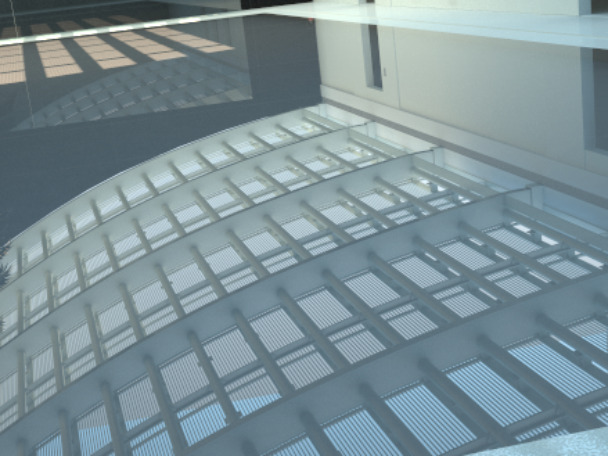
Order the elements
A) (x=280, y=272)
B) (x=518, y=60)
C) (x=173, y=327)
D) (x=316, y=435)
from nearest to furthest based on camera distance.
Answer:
(x=316, y=435)
(x=173, y=327)
(x=280, y=272)
(x=518, y=60)

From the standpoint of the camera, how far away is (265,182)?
30.0 feet

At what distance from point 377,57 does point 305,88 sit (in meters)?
3.41

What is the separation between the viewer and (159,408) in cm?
458

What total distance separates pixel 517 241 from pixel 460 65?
9730 mm

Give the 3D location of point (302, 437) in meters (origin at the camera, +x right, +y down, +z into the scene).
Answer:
(-0.01, 0.72, 4.13)

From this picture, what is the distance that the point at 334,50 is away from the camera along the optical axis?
2073 centimetres

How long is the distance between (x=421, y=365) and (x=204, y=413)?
2.91 ft

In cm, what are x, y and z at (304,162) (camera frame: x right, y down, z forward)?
(0, -51, 981)

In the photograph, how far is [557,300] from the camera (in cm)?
537

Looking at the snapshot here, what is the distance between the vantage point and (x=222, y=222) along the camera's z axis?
787cm

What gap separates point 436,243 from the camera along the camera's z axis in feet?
21.9

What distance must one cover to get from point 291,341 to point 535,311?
3.52 ft

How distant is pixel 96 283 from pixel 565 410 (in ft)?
10.8

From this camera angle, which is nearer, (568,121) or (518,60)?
(568,121)

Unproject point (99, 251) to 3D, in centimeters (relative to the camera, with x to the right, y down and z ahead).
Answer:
(-125, 15, 743)

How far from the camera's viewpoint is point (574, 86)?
12602 millimetres

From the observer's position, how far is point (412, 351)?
4899 millimetres

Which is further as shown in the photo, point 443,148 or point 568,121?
point 568,121

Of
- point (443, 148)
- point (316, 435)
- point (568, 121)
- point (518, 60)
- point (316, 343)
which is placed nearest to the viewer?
point (316, 435)

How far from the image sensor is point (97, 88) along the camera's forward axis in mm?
18707

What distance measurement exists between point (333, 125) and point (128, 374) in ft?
23.0

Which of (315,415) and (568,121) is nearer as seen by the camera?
(315,415)
